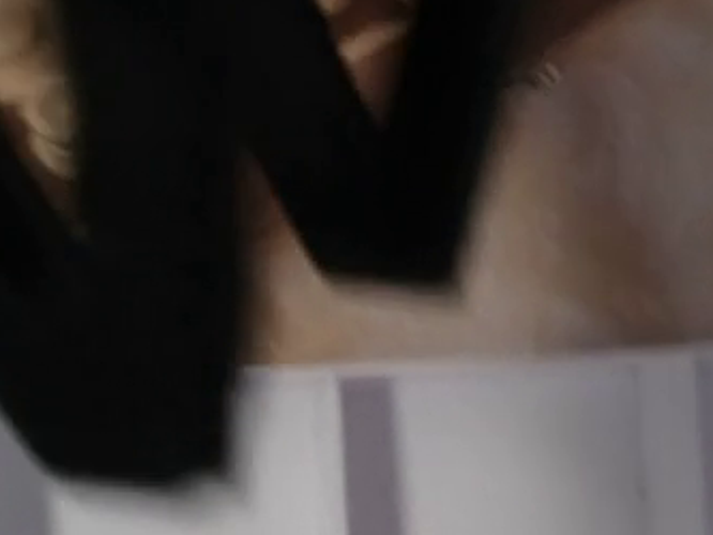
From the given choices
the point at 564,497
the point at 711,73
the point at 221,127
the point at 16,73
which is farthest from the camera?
the point at 711,73

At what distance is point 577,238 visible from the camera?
269 mm

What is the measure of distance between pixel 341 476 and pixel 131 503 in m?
0.048

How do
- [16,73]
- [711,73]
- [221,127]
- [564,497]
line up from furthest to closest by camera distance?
[711,73] → [564,497] → [16,73] → [221,127]

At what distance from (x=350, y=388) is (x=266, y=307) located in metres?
0.027

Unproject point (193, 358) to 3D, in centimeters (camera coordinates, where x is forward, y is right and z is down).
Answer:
(6.7, -1.0, 0.6)

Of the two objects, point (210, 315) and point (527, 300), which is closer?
point (210, 315)

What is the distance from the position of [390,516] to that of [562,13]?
0.125m

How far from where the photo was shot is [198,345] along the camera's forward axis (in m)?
0.067

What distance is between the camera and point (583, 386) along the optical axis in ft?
0.862

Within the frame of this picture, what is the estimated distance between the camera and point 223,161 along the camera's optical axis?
61 mm

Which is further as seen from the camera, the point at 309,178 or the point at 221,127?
the point at 309,178

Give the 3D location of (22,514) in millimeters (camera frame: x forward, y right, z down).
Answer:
(240, -76, 56)

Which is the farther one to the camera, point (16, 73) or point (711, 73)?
point (711, 73)

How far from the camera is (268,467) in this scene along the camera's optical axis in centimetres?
24.9

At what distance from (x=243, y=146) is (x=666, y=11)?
0.245 m

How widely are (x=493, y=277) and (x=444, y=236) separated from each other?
0.158 m

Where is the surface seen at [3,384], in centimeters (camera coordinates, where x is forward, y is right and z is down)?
(7.5, -2.5, 0.8)

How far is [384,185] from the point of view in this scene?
10.9 cm

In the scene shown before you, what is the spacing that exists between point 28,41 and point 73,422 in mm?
175

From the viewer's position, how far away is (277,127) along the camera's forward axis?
0.112 meters

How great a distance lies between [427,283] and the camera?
0.111m

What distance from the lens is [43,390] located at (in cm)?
7.4
